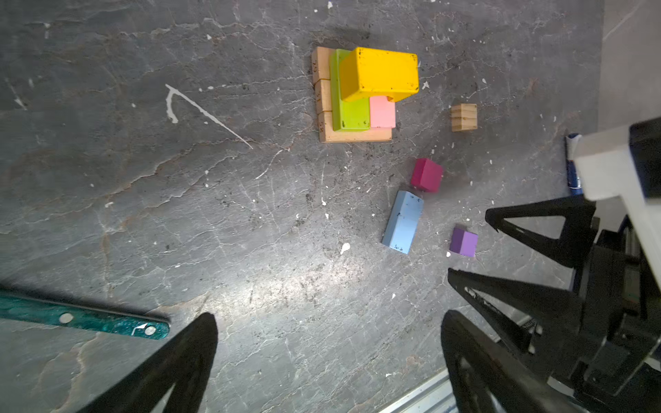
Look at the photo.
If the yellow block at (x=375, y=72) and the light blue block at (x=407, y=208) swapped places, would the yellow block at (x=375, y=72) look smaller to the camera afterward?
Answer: yes
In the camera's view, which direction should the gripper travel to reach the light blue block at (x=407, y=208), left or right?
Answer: right
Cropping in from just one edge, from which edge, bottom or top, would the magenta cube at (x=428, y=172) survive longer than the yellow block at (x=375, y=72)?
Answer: top
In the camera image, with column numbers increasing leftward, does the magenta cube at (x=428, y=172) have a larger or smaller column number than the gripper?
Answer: smaller
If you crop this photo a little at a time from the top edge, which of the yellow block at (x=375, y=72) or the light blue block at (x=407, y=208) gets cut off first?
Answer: the yellow block
